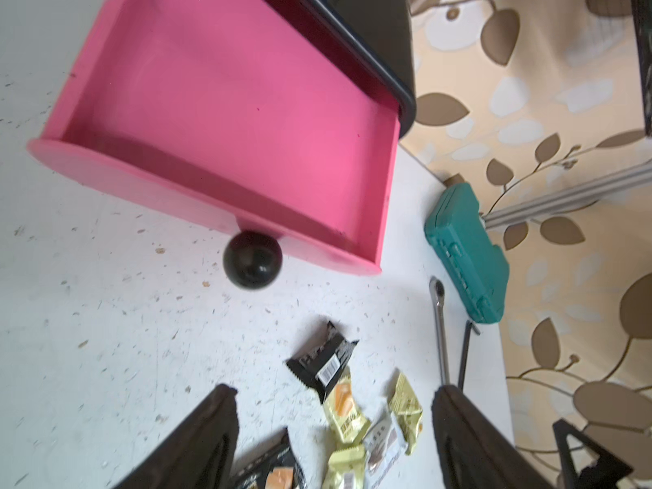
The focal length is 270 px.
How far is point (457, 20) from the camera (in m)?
0.384
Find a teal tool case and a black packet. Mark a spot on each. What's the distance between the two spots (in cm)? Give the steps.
Teal tool case: pixel (473, 258), depth ≈ 52.3 cm
Black packet: pixel (318, 369), depth ≈ 27.3 cm
Gap in the image plane ≈ 29.4 cm
Depth gap = 52.3 - 27.3 = 25.0 cm
Distance = √(gap in the image plane² + depth gap²) = √(29.4² + 25.0²) = 38.6 cm
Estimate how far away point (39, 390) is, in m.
0.169
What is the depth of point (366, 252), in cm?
19.5
